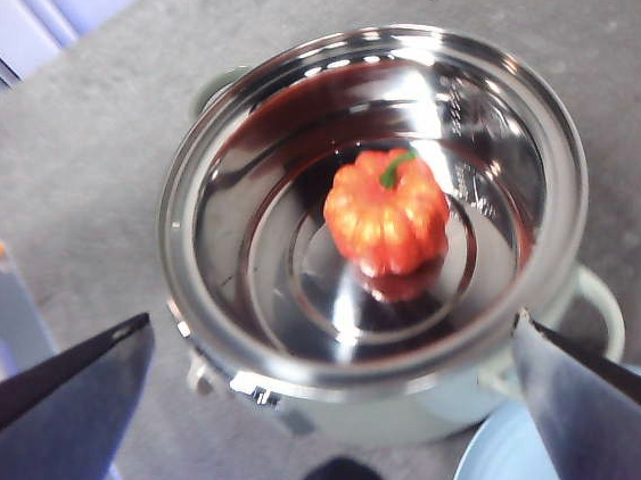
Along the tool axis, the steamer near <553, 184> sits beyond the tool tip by 136 millimetres.
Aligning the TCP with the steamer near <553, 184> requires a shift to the right.
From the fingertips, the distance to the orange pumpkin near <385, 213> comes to 180 millimetres.
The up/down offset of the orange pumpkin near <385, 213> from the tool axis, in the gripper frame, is 30 millimetres down.
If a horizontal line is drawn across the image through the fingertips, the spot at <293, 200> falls above it.
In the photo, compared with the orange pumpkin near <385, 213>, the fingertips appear lower.
